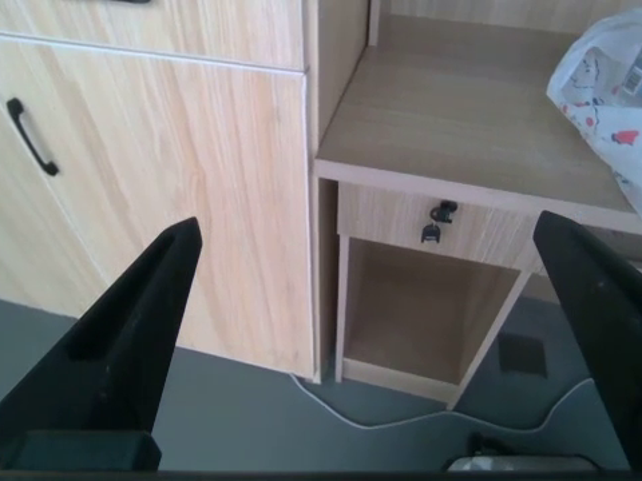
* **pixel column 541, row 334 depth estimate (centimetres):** 112.7
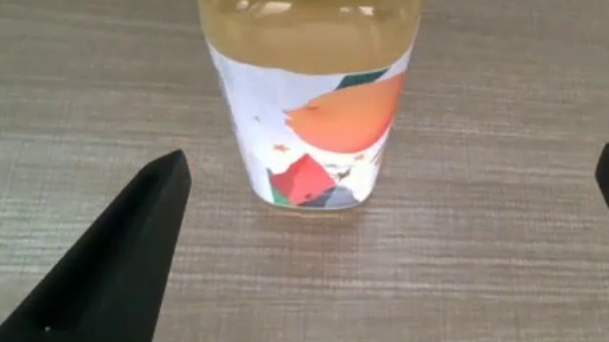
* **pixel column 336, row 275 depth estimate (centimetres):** 25.0
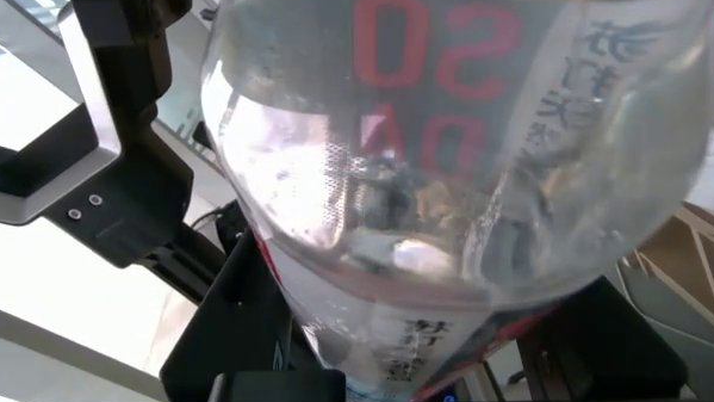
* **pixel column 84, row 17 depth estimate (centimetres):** 18.5
